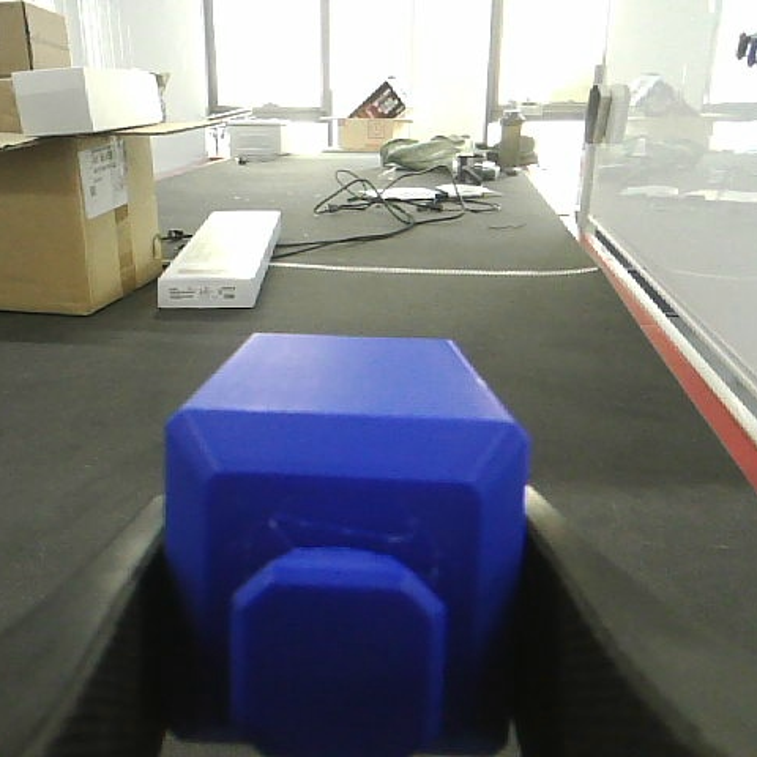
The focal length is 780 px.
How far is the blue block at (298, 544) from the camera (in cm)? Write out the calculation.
True size ≈ 4.5 cm
Opposite edges: (165, 542), (523, 550)
Size in the image = √((523 - 165)² + (550 - 542)²) = 358 px
Depth = focal length × true size / size in the image = 780 × 4.5 / 358 = 9.8 cm
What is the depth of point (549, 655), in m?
0.093
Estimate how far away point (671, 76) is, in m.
1.150
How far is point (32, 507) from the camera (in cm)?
61.4
